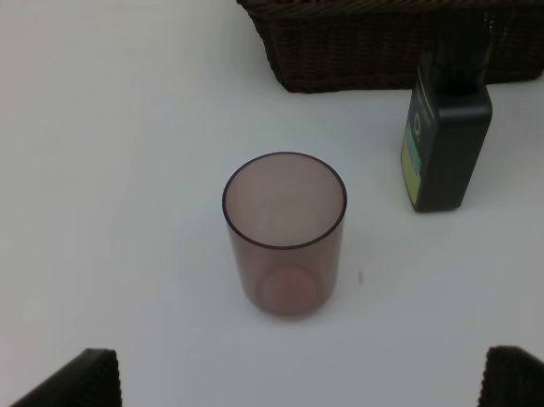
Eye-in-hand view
As the camera sees it, on which side, left or right, is the mauve cup @ (x=286, y=198) free to be touched without a sideways swipe also catching the dark bottle @ (x=450, y=114)?
left
Suppose a robot labels objects in order along a horizontal pass, and the dark bottle @ (x=450, y=114) gets an earlier label than the mauve cup @ (x=286, y=198). Did it start at the left or right?
right
